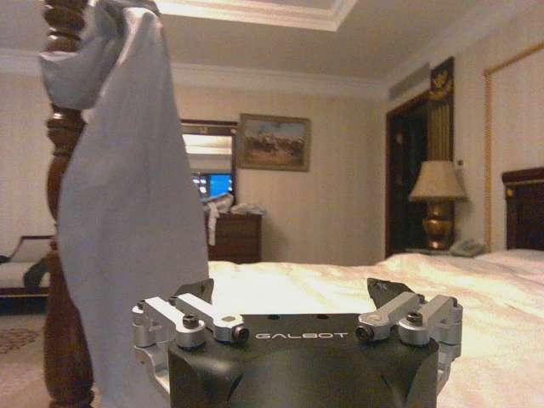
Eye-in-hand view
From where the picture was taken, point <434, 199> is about 8.6 ft away.
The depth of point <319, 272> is 5.4 ft.
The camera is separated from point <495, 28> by 8.1 ft.
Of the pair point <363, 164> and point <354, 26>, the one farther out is point <363, 164>.
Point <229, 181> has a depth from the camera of 12.1 ft.
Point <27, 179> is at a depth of 11.0 ft.
